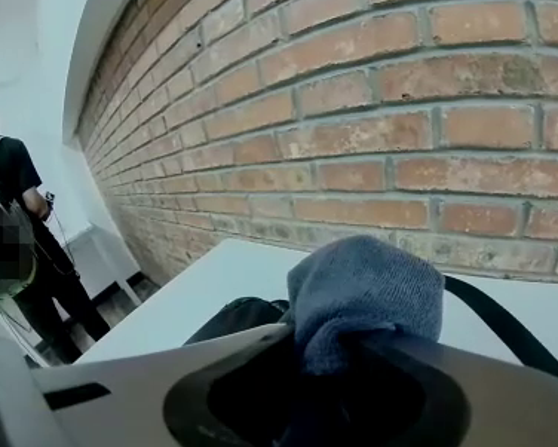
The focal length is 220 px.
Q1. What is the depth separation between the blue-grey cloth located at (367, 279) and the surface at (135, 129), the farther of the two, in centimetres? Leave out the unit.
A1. 61.0

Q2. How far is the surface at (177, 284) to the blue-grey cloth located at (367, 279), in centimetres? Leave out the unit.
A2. 48.8

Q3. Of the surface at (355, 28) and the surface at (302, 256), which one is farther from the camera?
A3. surface at (302, 256)

